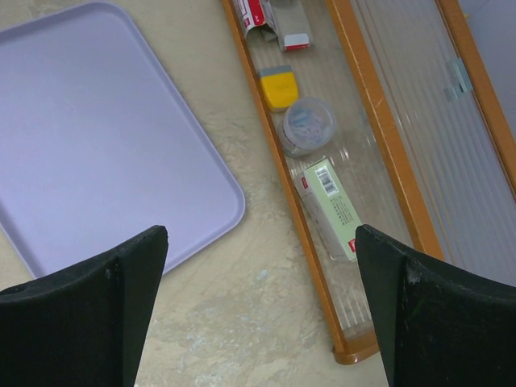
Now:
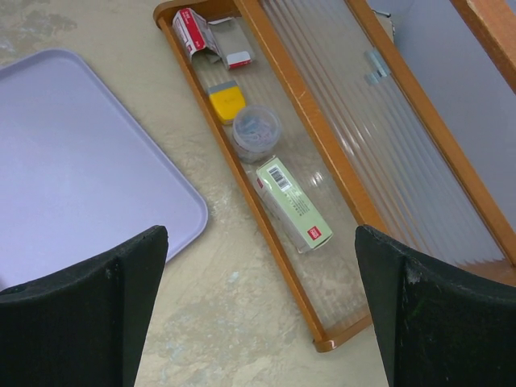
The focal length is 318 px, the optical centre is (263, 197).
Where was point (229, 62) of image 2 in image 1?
[286, 43]
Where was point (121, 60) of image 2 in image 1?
[170, 24]
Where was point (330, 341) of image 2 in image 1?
[353, 355]
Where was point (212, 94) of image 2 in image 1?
[264, 77]
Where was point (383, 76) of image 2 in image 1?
[464, 92]
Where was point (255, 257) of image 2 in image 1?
[285, 257]
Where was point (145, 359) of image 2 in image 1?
[164, 347]
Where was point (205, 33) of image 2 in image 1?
[264, 7]
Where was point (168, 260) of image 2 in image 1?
[198, 251]
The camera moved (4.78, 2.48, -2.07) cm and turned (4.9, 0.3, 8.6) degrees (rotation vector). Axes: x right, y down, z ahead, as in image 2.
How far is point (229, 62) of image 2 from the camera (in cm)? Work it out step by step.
Match in image 1: (286, 43)
Lens distortion: small
With the camera's turn undone = (286, 43) rotated by (-4.9, -0.3, -8.6) degrees = (263, 74)
Disparity in x = 263 − 229 = 34 px
Pixels from centre = 263 − 263 = 0 px
Depth = (focal length × move right − pixels from centre × move ahead) / disparity = (318 × 4.78 − 0 × (-2.07)) / 34 = (1520.04 − 0) / 34 = 1520.04 / 34 = 44.7 cm
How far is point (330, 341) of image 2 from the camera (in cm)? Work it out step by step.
Match in image 1: (353, 355)
Lens distortion: small
With the camera's turn undone = (353, 355) rotated by (-4.9, -0.3, -8.6) degrees = (381, 374)
Disparity in x = 381 − 330 = 51 px
Pixels from centre = 381 − 263 = 118 px
Depth = (focal length × move right − pixels from centre × move ahead) / disparity = (318 × 4.78 − 118 × (-2.07)) / 51 = (1520.04 − (-244.26)) / 51 = 1764.3 / 51 = 34.6 cm
